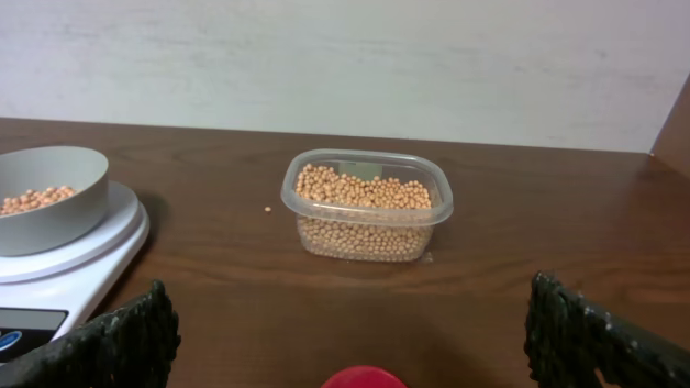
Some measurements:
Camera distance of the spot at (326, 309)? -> Maybe 30.0 centimetres.
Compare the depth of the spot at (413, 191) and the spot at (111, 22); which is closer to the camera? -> Pretty sure it's the spot at (413, 191).
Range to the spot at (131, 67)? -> Roughly 55.2 centimetres.
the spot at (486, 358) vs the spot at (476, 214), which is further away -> The spot at (476, 214).
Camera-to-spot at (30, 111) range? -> About 58.8 centimetres from the camera.
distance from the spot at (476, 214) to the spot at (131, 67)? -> ~55.5 centimetres
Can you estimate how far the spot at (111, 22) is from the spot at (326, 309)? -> The distance is about 52.9 centimetres.
